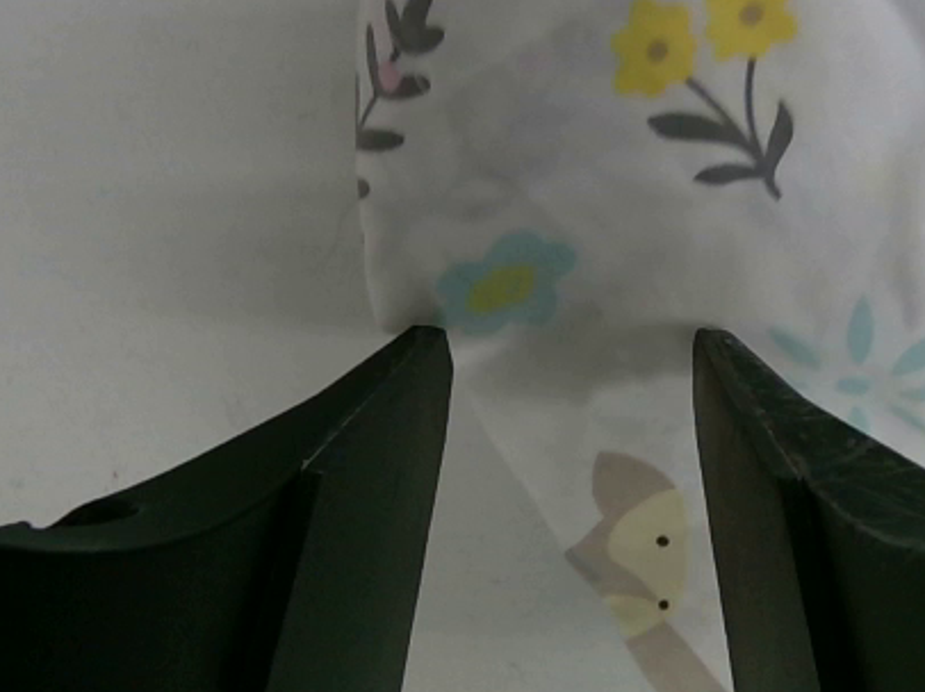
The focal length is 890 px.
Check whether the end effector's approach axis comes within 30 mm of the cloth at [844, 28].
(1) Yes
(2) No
2
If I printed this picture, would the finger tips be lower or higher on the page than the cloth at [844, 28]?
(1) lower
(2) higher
1
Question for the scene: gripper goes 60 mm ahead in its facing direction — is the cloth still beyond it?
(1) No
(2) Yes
1
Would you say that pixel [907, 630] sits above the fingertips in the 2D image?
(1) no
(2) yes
1
